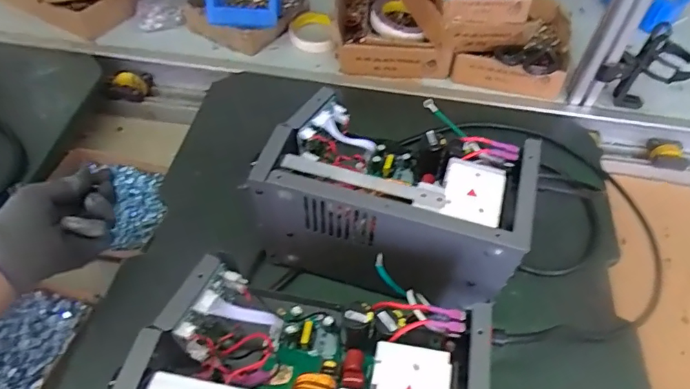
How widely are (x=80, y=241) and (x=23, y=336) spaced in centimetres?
17.1

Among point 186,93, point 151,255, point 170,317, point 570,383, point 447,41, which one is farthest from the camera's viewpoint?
point 186,93

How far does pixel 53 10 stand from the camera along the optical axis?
0.800 meters

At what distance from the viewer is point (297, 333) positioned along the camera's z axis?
17.05 inches

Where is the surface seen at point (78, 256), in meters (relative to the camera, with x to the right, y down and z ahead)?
(-0.267, 0.063, 0.524)

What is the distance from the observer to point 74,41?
80.4 centimetres

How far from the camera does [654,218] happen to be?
0.702 meters

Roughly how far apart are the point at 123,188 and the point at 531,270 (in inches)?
22.25

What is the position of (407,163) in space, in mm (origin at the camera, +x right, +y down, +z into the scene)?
(73, -36, 551)

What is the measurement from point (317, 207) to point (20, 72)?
0.576 metres

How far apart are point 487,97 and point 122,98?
0.576m

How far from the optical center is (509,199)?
450mm

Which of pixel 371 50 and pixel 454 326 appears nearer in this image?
pixel 454 326

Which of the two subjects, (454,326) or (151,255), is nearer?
(454,326)

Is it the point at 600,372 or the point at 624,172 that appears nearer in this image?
the point at 600,372

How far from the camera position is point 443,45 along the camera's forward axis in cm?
73.8

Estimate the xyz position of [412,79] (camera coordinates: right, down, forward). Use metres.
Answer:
(0.113, -0.188, 0.787)

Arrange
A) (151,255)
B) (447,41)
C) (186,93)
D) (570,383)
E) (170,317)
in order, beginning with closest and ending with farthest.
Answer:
(170,317), (570,383), (151,255), (447,41), (186,93)

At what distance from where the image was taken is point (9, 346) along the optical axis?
59.3 centimetres

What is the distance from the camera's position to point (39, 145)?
2.219 ft

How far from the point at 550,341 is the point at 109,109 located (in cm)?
72.6

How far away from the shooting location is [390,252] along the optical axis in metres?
0.473

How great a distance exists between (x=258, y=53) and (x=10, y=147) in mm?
365
